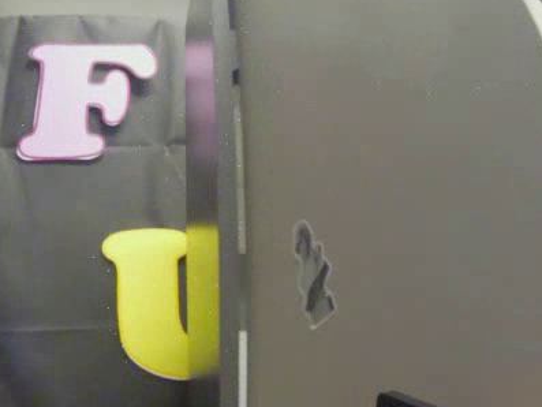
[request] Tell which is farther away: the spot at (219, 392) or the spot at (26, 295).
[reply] spot at (26, 295)
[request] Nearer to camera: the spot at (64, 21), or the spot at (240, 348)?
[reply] spot at (240, 348)
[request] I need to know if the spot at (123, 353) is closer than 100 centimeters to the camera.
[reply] Yes
